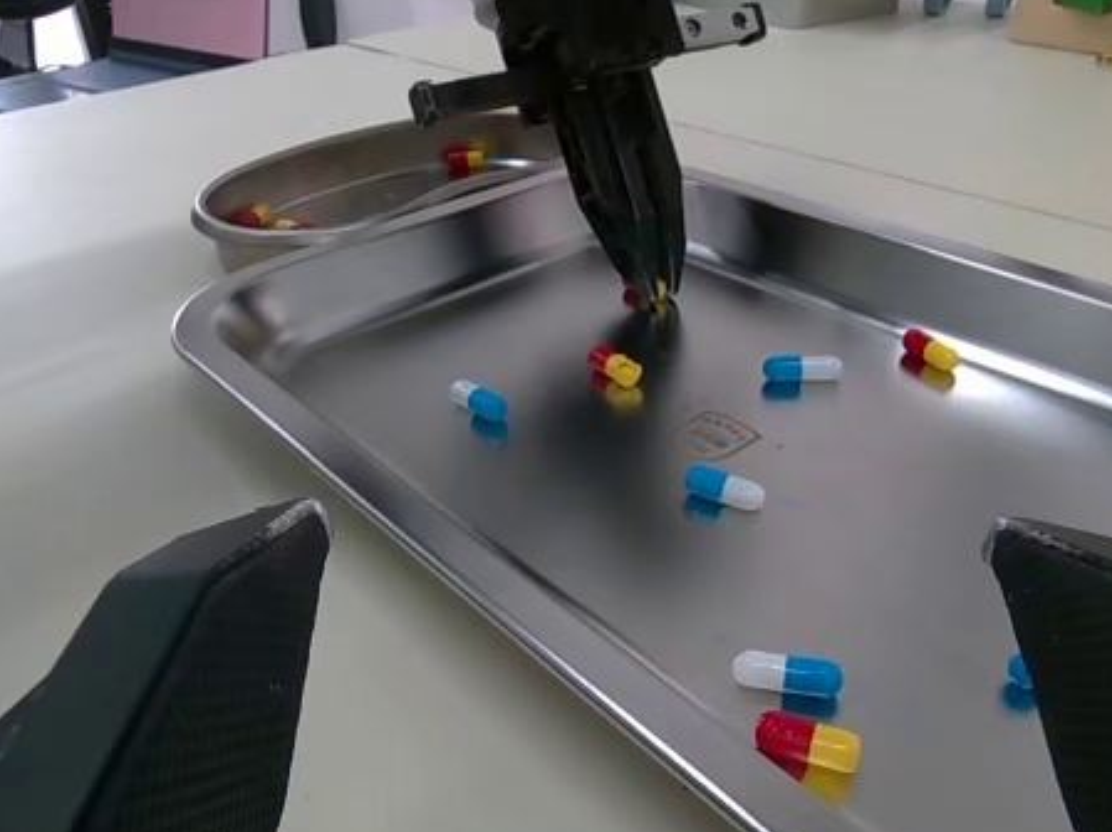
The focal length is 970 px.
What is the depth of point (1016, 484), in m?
0.25
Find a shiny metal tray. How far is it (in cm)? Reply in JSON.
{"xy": [1100, 409], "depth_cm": 27.1}
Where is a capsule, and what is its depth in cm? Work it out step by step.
Pixel: (788, 736)
Opposite edges: (757, 730), (857, 758)
Apparent size = √((857 − 757)² + (758 − 730)²) = 104 px
True size ≈ 1.8 cm
Distance = focal length × true size / apparent size = 970 × 1.8 / 104 = 16.8 cm
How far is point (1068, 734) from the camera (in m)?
0.09
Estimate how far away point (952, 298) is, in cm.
30.6
